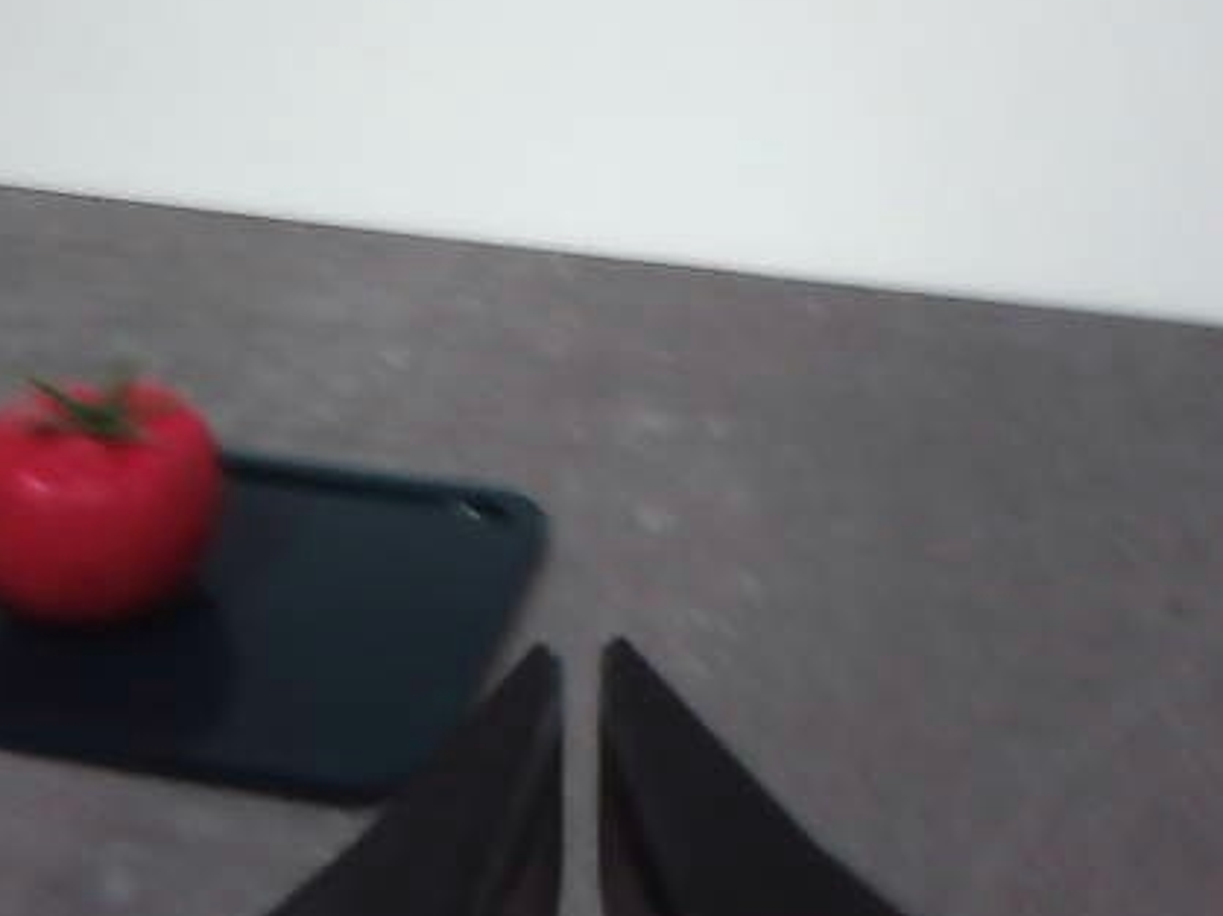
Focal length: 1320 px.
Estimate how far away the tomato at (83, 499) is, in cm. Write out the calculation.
Physical size ≈ 7.3 cm
Edges: (83, 387), (83, 621)
Size in the image = 621 − 387 = 234 px
Depth = focal length × physical size ÷ size in the image = 1320 × 7.3 ÷ 234 = 41.2 cm
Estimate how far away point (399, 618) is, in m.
0.434
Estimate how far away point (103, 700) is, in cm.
38.8
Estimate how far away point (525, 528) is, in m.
0.482
